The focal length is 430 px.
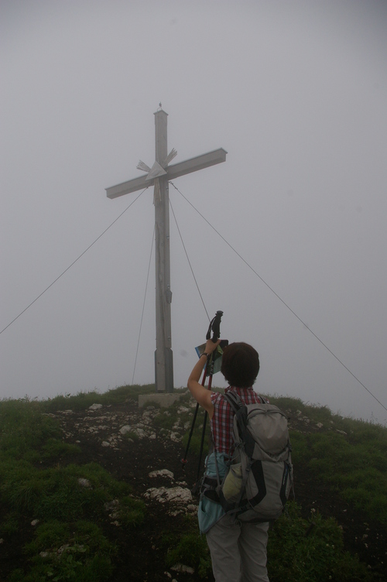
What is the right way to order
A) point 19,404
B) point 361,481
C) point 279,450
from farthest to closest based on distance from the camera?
point 19,404 → point 361,481 → point 279,450

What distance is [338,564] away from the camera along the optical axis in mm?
4301

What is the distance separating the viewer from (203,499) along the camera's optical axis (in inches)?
122

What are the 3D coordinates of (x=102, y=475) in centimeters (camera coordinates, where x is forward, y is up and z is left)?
(546, -235, 116)

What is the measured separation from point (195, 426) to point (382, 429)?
141 inches

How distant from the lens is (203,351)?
3.80m

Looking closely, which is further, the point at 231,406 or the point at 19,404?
the point at 19,404

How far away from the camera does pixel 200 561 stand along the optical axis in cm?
422

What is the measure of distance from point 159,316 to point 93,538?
16.9ft

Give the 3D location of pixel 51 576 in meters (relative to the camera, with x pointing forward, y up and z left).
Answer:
(3.83, -2.55, 1.27)

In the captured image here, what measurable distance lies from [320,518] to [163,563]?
186 centimetres

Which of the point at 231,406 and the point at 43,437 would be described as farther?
the point at 43,437

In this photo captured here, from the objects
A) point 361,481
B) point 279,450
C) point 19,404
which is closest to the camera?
point 279,450

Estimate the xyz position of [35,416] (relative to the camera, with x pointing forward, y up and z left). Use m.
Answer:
(6.84, -2.01, 2.53)

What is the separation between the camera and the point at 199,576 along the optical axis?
4.11 metres

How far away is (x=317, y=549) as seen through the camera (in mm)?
4508

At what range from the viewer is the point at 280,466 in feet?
9.42

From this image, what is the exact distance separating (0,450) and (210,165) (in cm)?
650

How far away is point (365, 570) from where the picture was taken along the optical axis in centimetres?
423

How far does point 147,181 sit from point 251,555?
8.04 metres

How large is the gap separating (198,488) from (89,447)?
2.98 meters

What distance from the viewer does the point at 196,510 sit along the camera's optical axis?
5090mm

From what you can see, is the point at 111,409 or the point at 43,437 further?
the point at 111,409
